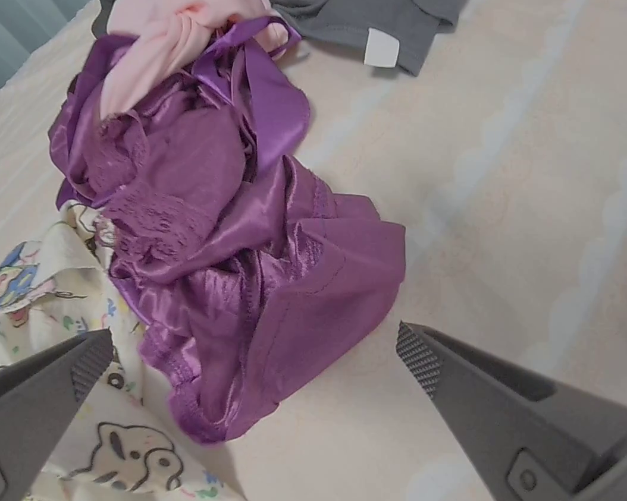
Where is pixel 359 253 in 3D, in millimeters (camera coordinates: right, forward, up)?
(18, 122, -1)

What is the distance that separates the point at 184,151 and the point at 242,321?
0.08 m

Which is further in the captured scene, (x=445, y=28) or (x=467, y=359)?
(x=445, y=28)

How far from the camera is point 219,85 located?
0.537ft

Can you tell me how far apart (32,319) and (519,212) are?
26.8 centimetres

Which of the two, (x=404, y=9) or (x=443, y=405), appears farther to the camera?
(x=404, y=9)

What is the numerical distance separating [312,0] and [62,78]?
1.525 feet

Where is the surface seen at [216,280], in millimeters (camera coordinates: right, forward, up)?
(-41, 129, -14)

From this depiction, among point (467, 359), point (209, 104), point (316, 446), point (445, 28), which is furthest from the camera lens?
point (445, 28)

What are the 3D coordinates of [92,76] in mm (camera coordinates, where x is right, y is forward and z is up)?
(-156, 159, 120)

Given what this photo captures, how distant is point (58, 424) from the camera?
0.06 m

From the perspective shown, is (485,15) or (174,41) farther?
(485,15)

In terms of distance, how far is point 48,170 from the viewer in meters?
0.25

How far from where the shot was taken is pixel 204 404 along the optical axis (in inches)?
4.75

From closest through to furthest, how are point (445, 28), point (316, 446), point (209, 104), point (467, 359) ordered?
point (467, 359) < point (316, 446) < point (209, 104) < point (445, 28)

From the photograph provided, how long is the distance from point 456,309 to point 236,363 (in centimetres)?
9.5

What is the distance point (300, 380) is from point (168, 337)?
0.06 m

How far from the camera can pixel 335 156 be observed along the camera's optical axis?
17.4 centimetres

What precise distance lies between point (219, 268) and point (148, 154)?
7.0 cm

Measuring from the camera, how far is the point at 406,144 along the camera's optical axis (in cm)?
16.6

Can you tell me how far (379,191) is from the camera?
0.16 metres

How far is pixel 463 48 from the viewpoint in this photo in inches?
7.00

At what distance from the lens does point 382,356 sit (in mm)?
134
